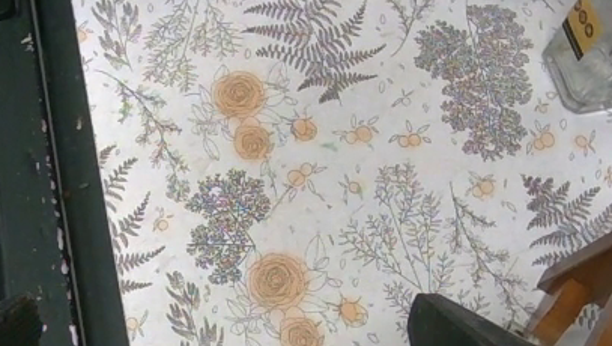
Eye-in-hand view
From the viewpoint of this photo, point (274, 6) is 531 millimeters away.
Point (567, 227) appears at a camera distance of 474 millimeters.
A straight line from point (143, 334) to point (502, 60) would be 336 millimeters long.
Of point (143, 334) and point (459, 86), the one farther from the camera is point (459, 86).
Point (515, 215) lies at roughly 475 millimeters from the camera.
